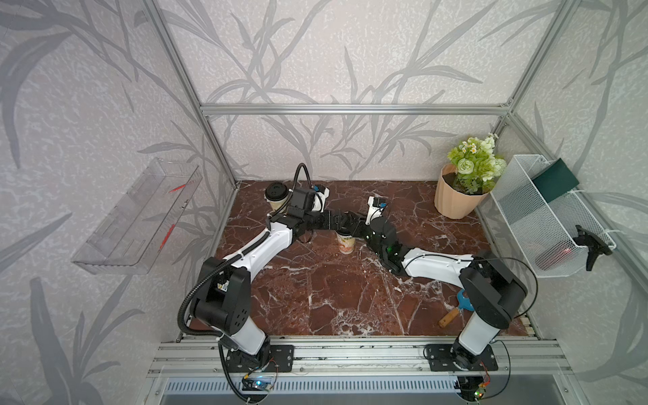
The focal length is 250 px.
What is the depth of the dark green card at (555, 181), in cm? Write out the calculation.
Edge pixels: (540, 192), (570, 170)
Physical size ≈ 10.8 cm
Size in pixels = √((570 - 540)² + (192 - 170)²) = 37 px
Distance = focal length · physical size / size in pixels = 250 · 10.8 / 37 = 73.0 cm
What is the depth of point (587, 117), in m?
0.687
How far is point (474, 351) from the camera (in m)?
0.621
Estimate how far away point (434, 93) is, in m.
0.943
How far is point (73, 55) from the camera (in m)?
0.529
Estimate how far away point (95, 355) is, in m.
0.581
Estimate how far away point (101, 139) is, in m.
0.587
